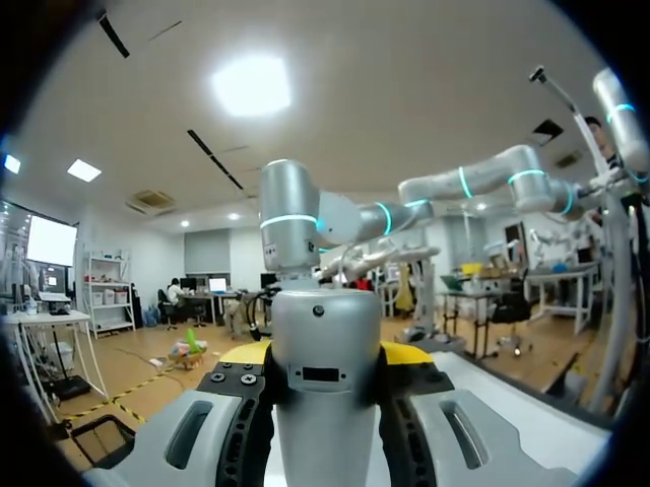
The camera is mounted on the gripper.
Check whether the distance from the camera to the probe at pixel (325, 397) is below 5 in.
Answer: yes
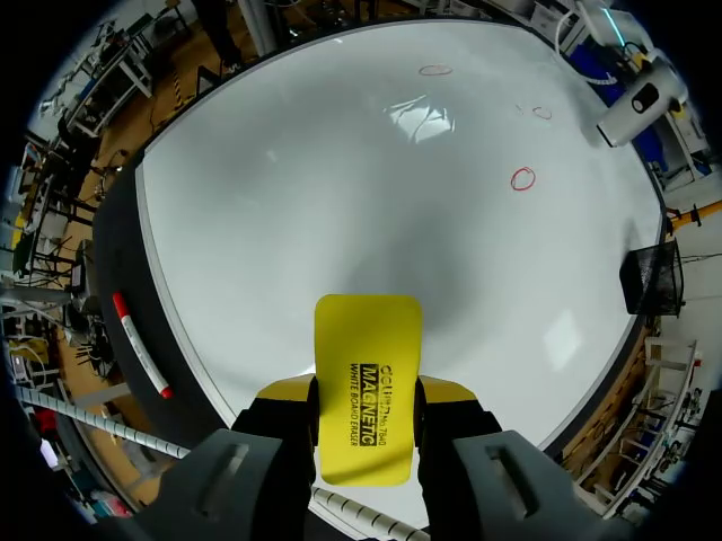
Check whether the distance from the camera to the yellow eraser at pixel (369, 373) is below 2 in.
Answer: no
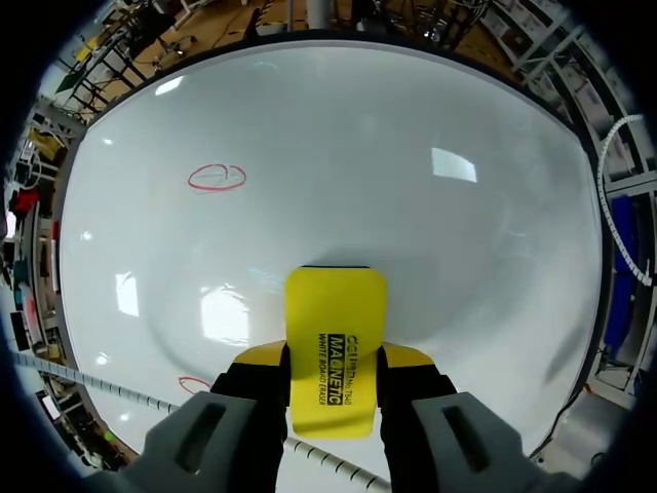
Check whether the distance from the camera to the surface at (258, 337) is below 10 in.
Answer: yes
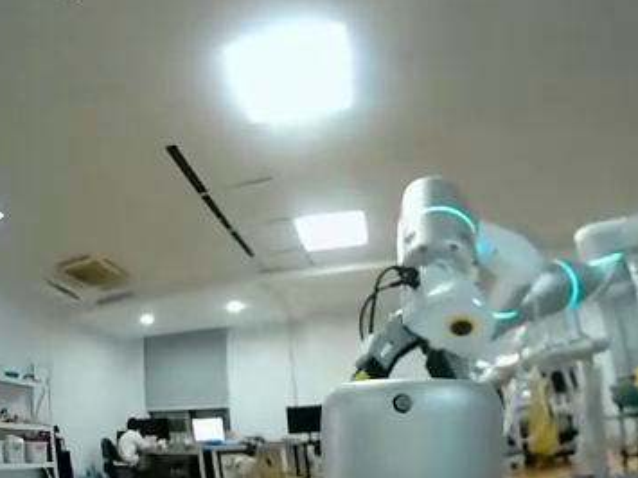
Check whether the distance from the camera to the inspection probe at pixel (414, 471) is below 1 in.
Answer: no
